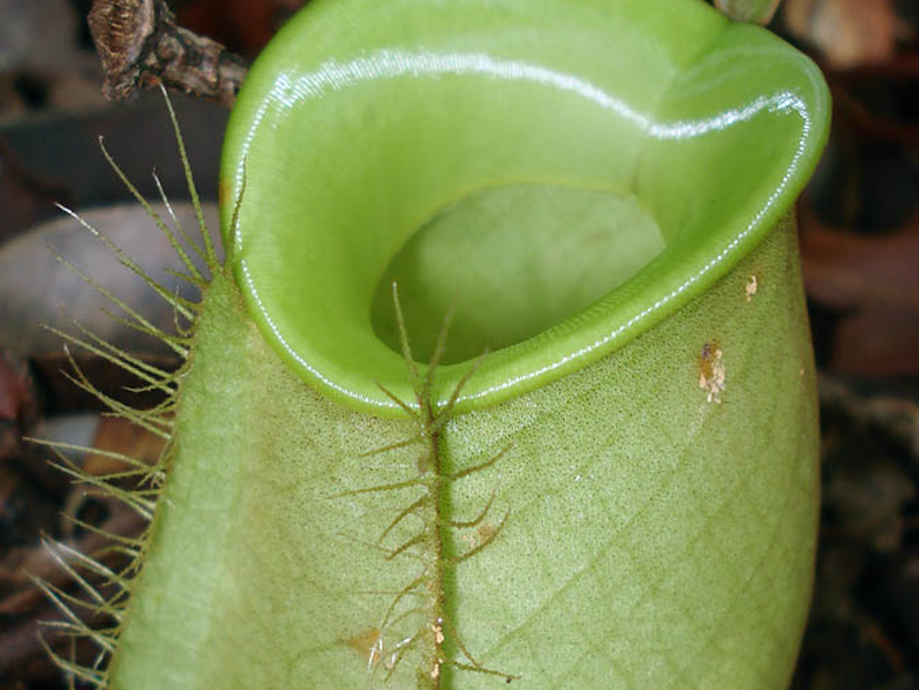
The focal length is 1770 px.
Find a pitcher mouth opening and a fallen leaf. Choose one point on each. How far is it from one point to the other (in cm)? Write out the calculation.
Pitcher mouth opening: pixel (499, 167), depth ~ 12.7 cm
Fallen leaf: pixel (78, 279), depth ~ 16.0 cm
Offset in the image plane ~ 3.6 cm
Depth offset = 16.0 - 12.7 = 3.3 cm
Distance = sqrt(offset in the image plane**2 + depth offset**2) = sqrt(3.6**2 + 3.3**2) = 4.9 cm
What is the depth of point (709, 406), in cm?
11.2
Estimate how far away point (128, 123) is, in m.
0.17
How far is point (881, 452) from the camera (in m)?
0.18
